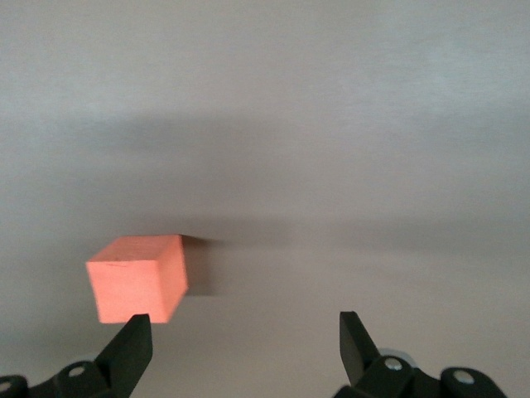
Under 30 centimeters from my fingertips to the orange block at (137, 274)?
yep
